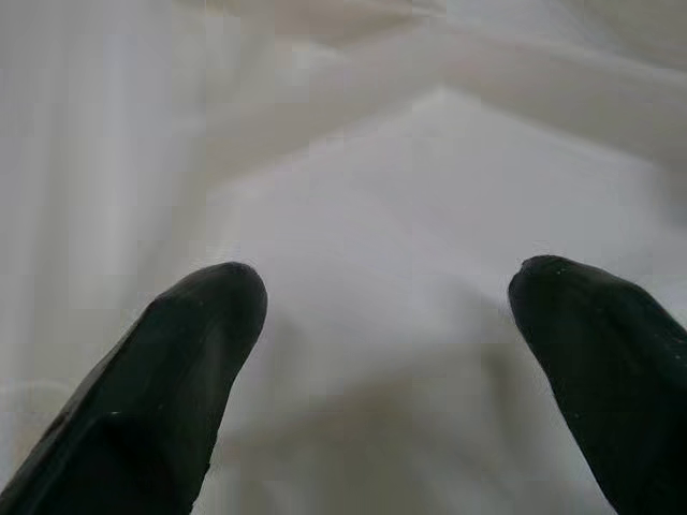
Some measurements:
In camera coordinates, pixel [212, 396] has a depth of 73 mm.
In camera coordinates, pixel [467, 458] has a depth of 115 mm.
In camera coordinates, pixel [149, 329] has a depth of 67 mm.
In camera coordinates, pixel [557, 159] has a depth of 165 mm.
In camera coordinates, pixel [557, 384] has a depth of 85 mm.
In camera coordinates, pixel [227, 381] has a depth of 81 mm.
